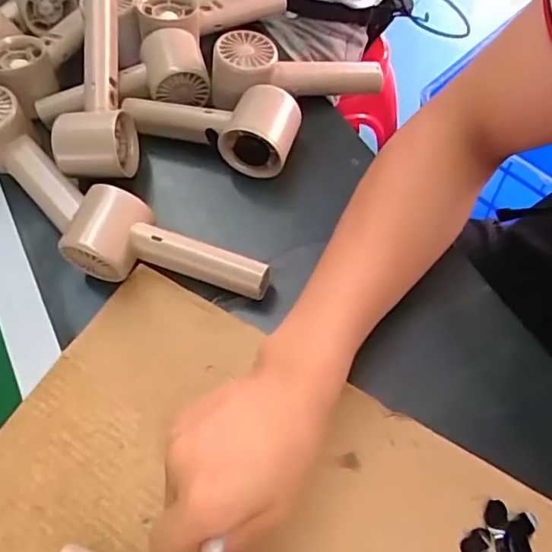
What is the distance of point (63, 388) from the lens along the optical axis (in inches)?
15.35

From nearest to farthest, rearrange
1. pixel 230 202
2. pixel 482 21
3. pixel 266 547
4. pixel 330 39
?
pixel 266 547 → pixel 230 202 → pixel 330 39 → pixel 482 21

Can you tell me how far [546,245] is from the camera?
0.503 meters

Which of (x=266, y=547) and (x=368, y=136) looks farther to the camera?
(x=368, y=136)

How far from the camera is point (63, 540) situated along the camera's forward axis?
344 mm

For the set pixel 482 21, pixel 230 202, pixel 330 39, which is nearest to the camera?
pixel 230 202

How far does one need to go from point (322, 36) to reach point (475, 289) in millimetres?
518

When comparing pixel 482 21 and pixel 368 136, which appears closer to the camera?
pixel 368 136

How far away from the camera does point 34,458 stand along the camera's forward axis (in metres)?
0.370

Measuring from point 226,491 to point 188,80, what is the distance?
0.347 m

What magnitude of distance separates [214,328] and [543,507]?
0.245m

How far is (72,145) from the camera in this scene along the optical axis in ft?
1.478

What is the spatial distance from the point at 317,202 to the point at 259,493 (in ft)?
0.833

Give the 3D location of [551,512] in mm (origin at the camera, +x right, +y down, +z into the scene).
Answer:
(170, 146, 330)

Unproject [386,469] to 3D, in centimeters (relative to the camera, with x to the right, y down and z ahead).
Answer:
(7.3, 12.8, 35.3)

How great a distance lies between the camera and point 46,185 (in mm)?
445

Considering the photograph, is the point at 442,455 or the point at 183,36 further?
the point at 183,36

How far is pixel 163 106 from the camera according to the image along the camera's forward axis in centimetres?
46.4

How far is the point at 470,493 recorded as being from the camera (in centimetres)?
34.0

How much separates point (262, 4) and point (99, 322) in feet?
1.187

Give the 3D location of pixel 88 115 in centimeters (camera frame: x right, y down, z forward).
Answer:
(-15.7, -13.4, 44.8)

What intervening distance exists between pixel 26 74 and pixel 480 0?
59.26 inches

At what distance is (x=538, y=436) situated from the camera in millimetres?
369
